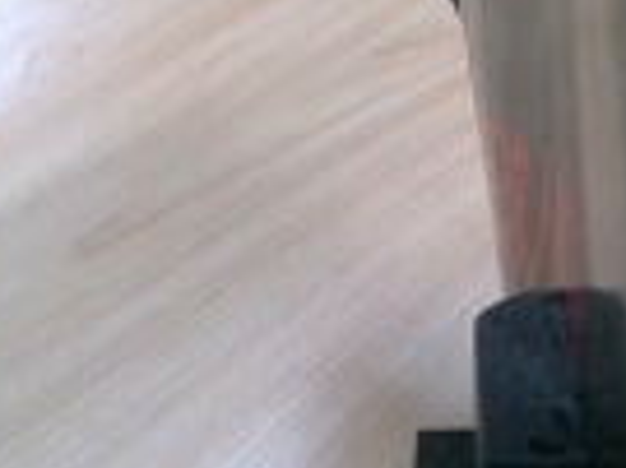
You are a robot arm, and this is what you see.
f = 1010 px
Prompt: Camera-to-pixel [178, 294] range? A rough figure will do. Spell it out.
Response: twenty-six centimetres

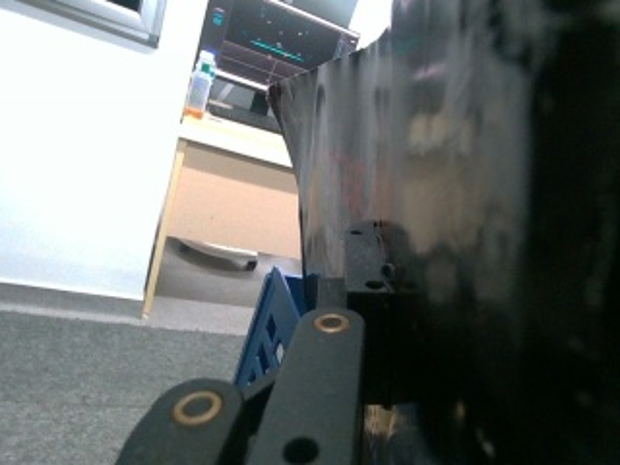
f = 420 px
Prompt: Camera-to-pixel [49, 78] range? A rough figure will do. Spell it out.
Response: one hundred twenty-three centimetres

